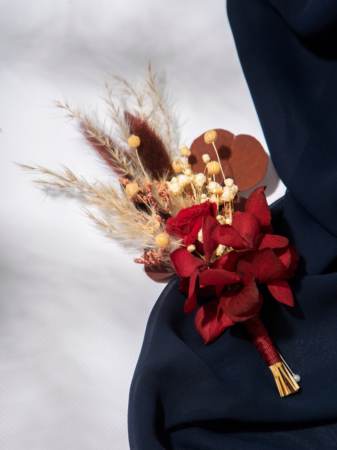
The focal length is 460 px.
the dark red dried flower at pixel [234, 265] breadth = 58 millimeters
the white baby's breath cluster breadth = 26 millimeters
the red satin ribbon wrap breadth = 8 millimeters
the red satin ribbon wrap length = 23 millimeters
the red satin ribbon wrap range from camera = 204 millimeters
